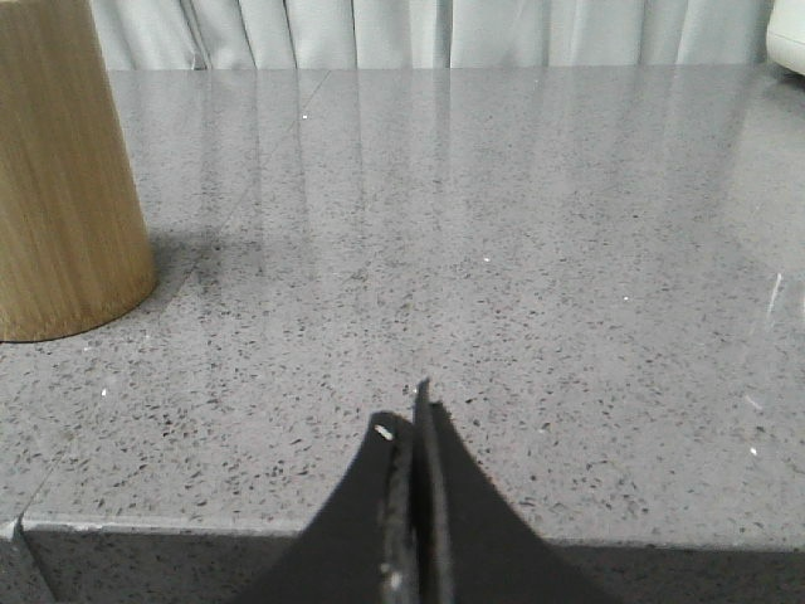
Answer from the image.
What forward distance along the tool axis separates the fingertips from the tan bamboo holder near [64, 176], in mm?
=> Roughly 137 mm.
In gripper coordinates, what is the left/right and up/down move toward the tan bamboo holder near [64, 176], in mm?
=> Move 130 mm left and 27 mm up.
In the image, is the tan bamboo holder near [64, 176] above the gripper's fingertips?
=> Yes.
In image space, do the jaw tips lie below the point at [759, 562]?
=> No.
